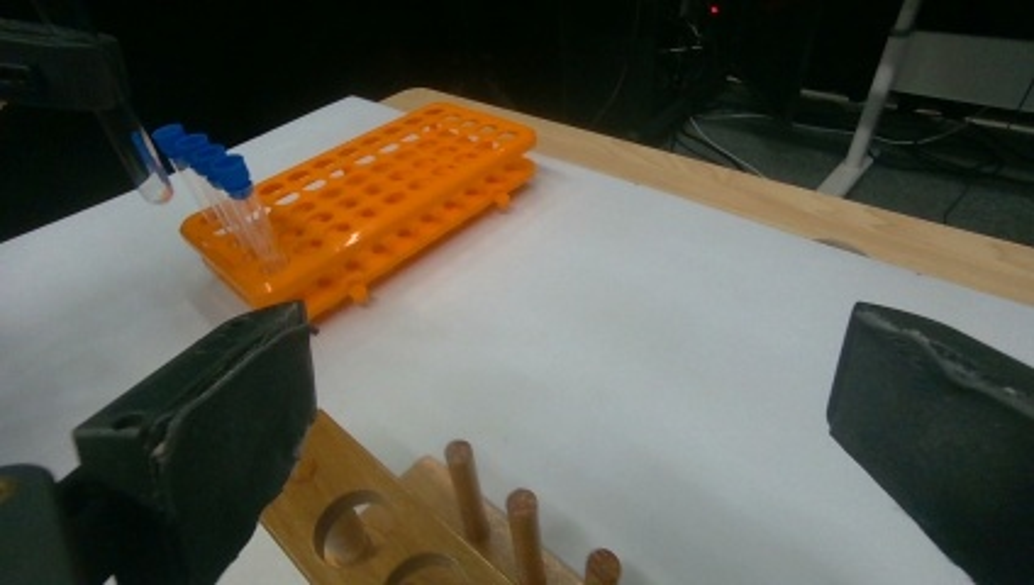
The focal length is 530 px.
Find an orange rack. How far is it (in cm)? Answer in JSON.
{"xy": [359, 205], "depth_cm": 35.4}
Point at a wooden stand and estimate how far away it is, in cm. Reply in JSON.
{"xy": [367, 527], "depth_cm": 15.0}
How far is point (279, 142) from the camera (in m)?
0.56
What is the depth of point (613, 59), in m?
1.48
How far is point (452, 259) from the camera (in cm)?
38.0
